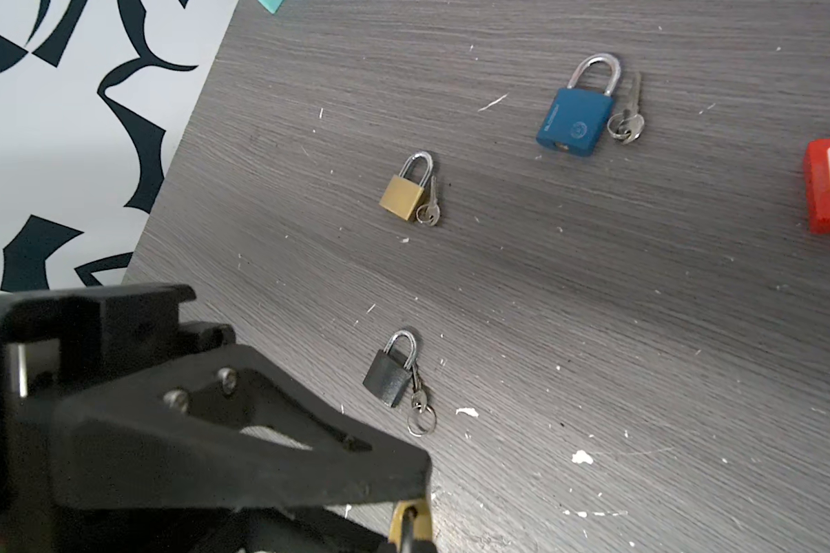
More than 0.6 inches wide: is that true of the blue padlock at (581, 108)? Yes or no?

yes

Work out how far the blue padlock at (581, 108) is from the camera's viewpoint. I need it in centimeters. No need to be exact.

About 30 centimeters from the camera.

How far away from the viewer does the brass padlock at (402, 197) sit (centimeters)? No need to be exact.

It's 37 centimeters away.

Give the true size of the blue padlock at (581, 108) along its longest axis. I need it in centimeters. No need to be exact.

My estimate is 7 centimeters.

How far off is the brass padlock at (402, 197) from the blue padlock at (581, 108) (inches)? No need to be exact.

Close to 6 inches.

